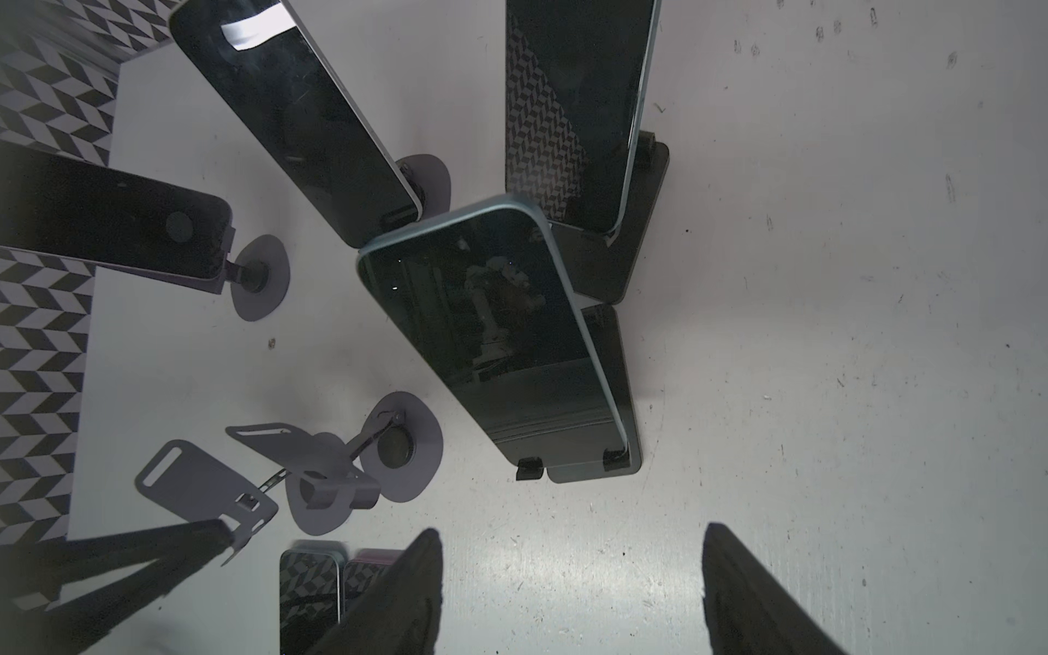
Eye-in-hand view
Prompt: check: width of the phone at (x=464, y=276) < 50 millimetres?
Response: No.

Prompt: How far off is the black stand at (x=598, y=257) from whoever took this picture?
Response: 273 millimetres.

